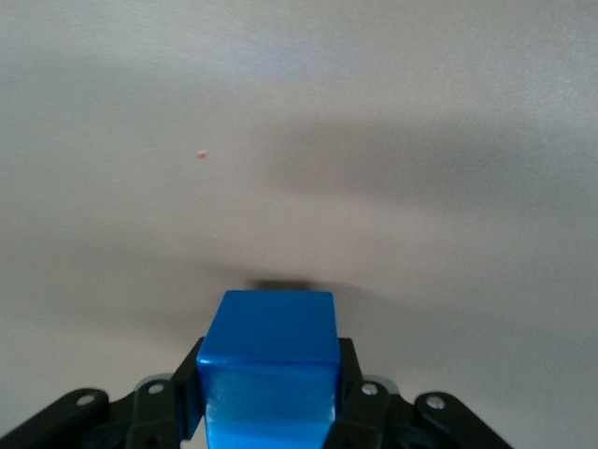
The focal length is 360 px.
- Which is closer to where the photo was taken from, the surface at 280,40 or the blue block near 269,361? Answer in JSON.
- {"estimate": "blue block near 269,361"}
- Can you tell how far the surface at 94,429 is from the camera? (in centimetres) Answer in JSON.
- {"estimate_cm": 10.0}
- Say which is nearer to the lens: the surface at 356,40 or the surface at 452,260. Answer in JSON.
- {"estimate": "surface at 356,40"}
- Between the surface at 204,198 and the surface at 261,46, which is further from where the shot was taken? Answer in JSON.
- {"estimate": "surface at 204,198"}
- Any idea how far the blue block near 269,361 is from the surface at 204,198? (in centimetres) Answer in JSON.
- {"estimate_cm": 8.6}
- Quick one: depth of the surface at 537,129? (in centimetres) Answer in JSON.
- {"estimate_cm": 15.2}
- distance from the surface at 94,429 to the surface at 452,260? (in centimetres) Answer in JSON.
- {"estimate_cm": 15.7}
